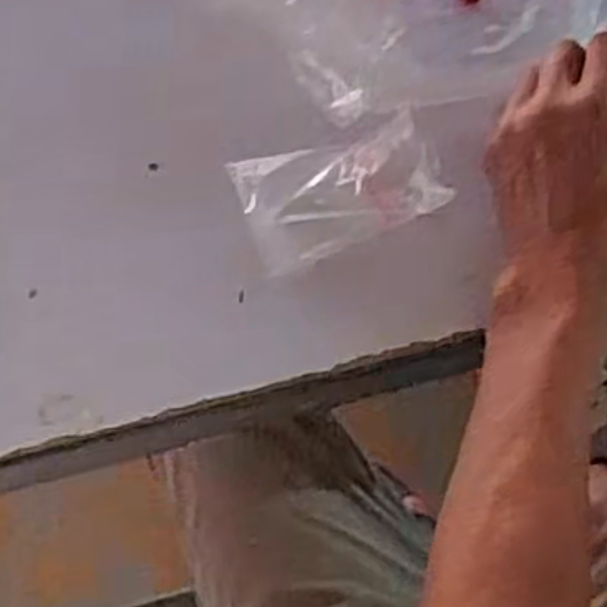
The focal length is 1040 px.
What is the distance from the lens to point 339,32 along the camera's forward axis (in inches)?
23.23

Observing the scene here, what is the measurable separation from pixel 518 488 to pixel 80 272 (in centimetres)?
25.0

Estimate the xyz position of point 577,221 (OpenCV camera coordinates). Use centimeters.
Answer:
(13.3, -4.0, 51.1)

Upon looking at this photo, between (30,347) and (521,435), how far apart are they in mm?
244

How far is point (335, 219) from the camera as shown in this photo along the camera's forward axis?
0.55 metres

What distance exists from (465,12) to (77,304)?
30.4 centimetres

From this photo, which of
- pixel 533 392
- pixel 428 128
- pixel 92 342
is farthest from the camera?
pixel 428 128

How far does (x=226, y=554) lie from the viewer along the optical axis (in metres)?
0.61

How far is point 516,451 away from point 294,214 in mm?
177

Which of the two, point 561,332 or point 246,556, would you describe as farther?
point 246,556

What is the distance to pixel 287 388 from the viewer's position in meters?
0.52

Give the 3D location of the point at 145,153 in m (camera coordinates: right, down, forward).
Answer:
(-0.089, -0.084, 0.581)

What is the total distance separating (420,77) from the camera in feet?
1.95

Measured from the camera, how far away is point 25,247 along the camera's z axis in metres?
0.55

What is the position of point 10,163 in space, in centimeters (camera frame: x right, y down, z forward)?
(-16.3, -7.8, 57.3)

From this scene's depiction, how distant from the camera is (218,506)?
619 mm

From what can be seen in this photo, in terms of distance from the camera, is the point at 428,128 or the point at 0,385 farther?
the point at 428,128

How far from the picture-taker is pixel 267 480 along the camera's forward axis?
640 mm

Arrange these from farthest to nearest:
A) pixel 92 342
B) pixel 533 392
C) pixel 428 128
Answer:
pixel 428 128 > pixel 92 342 > pixel 533 392

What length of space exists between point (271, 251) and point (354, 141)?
0.08 m

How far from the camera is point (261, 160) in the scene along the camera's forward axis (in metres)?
0.57

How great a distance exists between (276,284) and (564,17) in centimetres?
25.1
